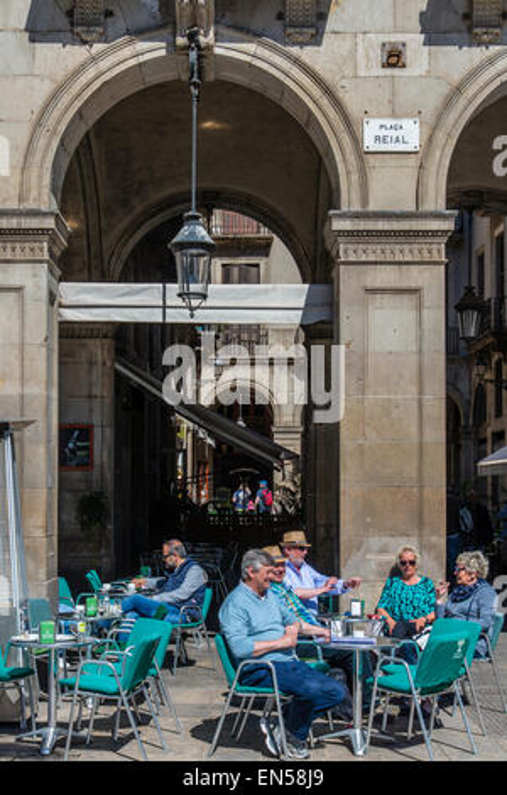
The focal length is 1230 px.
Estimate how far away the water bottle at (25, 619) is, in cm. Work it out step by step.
Opposite edges: (25, 603), (25, 632)
Physical span ≈ 20.7 cm
Span in the image = 632 − 603 = 29 px
Distance = focal length × physical span / span in the image = 1230 × 20.7 / 29 = 878.0 cm
